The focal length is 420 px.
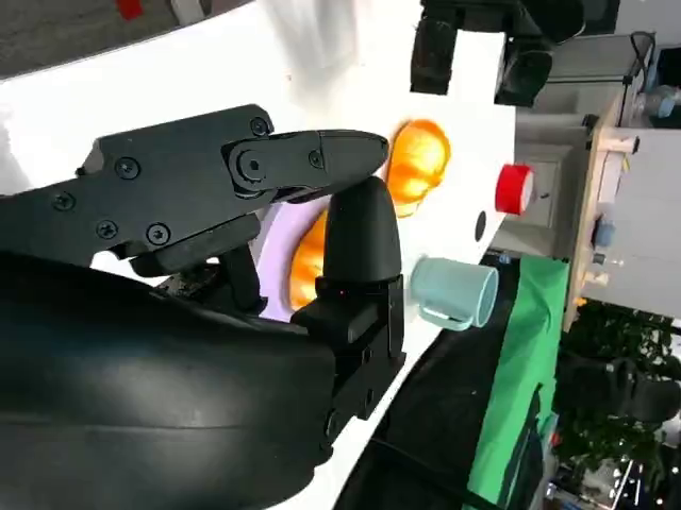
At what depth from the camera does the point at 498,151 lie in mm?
744

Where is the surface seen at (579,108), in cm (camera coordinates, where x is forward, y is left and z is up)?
(203.8, -117.7, 74.3)

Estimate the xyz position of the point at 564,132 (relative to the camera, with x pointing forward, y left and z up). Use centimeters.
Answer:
(200.9, -108.6, 61.8)

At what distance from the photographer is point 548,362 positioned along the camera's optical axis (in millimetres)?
1210

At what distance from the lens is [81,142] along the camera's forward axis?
19.3cm

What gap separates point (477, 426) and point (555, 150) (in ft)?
5.366

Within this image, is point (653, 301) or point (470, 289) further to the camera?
point (653, 301)

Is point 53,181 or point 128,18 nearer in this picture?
point 53,181

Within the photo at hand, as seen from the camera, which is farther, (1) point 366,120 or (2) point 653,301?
(2) point 653,301

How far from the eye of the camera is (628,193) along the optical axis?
6.813 feet

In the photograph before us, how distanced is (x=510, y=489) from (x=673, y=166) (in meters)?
1.733

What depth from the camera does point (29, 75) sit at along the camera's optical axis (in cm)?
17.1

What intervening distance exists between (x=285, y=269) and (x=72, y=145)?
0.161 m

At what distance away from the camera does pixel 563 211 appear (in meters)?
2.115

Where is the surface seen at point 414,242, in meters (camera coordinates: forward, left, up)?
(0.533, -0.094, 0.021)

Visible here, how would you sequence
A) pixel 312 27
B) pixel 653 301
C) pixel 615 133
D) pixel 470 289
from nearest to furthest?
pixel 312 27 < pixel 470 289 < pixel 615 133 < pixel 653 301

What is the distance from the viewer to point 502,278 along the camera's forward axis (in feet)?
3.834

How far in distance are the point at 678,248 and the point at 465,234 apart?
206.6 cm

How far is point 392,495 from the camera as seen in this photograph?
32.48 inches

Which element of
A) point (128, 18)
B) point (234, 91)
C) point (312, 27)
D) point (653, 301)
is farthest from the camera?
point (653, 301)

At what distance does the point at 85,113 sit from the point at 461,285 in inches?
16.65

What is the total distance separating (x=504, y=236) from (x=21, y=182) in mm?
2427

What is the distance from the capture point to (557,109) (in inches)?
82.47
